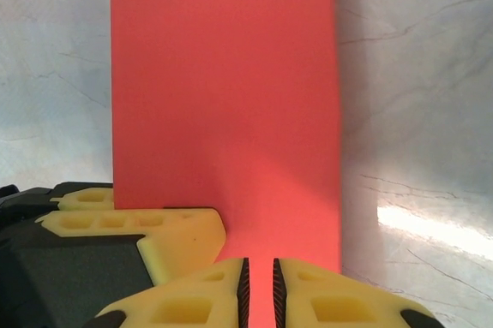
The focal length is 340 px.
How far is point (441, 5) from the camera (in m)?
0.096
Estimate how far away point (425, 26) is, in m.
0.100
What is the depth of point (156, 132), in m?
0.129
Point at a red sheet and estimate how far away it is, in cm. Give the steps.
Location: (226, 108)
Endpoints: (114, 147), (338, 144)
Apparent span = sqrt((338 - 114)^2 + (147 - 144)^2) = 224 px
Physical span ≈ 8.5 cm
Distance = focal length * physical span / apparent span = 340 * 8.5 / 224 = 12.9 cm
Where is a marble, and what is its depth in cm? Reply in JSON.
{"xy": [435, 15], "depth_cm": 9.8}
